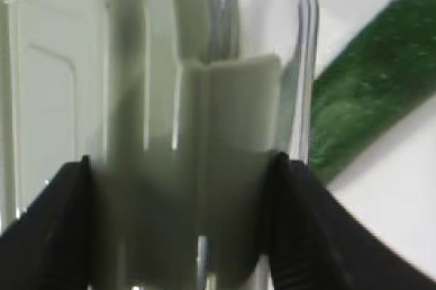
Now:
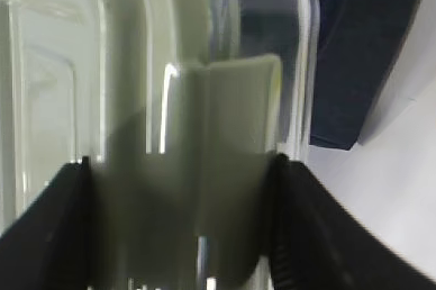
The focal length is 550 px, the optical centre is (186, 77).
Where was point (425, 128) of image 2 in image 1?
hidden
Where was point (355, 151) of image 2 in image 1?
hidden
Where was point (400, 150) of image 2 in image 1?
hidden
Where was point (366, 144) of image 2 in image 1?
hidden
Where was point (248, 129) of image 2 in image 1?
moved
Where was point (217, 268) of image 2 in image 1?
moved
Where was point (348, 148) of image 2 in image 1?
hidden
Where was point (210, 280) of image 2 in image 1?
moved
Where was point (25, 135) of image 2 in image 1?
moved
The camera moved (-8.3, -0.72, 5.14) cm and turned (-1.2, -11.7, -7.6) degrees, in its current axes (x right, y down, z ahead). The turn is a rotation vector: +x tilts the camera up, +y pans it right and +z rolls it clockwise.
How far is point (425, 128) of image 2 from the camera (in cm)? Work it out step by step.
In image 1: hidden, so can't triangulate
Estimated depth ≈ 34.4 cm
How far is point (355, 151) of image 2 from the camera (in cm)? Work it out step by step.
In image 1: hidden, so can't triangulate
Estimated depth ≈ 39.1 cm
